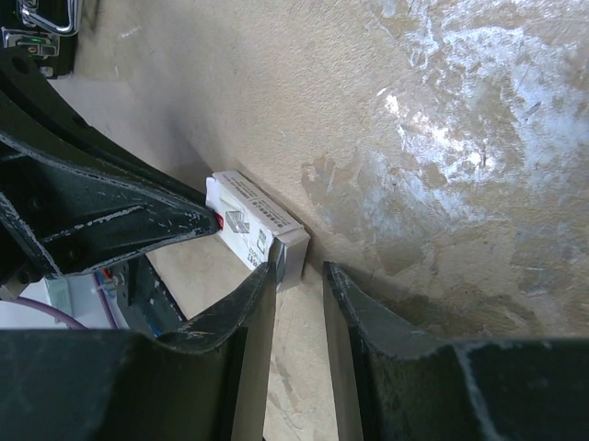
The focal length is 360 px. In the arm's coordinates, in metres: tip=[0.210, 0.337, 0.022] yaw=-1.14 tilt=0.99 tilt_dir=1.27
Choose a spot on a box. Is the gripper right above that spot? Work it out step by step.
Box: pixel (259, 230)
Spot straight below the gripper: (318, 262)
Error right in the image ≈ -0.020 m
Error up in the image ≈ 0.014 m
Image right, in the arm's axes = (cos(yaw), sin(yaw)) = (cos(-1.14), sin(-1.14)) = (0.418, -0.909)
Image up, in the arm's axes = (-sin(yaw), cos(yaw)) = (0.909, 0.418)
Move = error right × image right + error up × image up = -0.020 × (0.418, -0.909) + 0.014 × (0.909, 0.418) = (0.004, 0.024) m
Goal = tip + move = (0.210, 0.337) + (0.004, 0.024) = (0.214, 0.361) m
Distance to move = √(0.004² + 0.024²) = 0.024 m
Lined up (within 0.02 m)? 0.024 ≥ 0.02, so no
